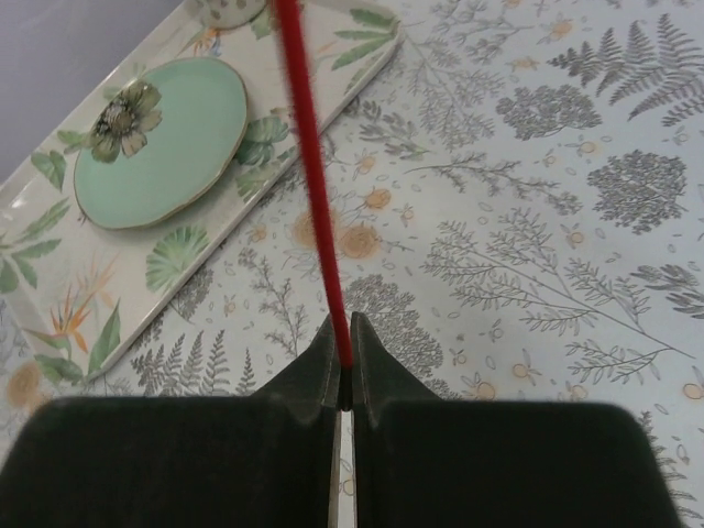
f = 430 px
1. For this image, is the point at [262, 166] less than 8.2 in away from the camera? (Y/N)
N
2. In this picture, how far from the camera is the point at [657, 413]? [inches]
9.2 in
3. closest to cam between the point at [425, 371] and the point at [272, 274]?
the point at [425, 371]
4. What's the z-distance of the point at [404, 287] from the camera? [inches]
12.1 in
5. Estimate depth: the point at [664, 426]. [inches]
9.1 in
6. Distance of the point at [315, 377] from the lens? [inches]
3.5 in
